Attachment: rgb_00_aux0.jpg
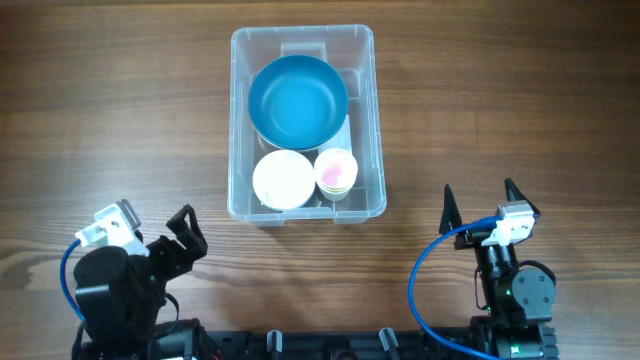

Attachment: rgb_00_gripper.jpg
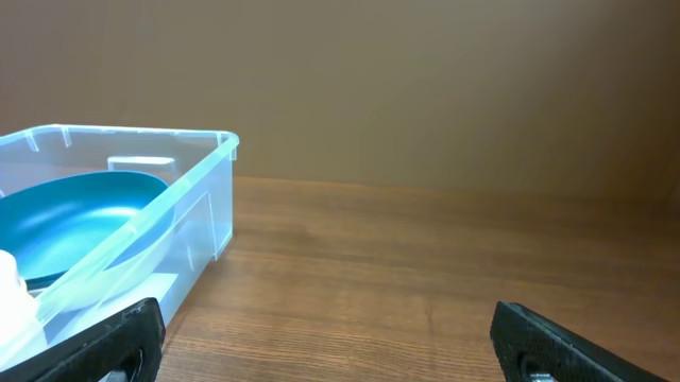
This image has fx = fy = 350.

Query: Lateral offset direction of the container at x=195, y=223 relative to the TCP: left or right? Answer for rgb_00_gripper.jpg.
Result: Left
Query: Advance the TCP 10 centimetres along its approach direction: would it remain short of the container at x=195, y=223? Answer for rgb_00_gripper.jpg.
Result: Yes
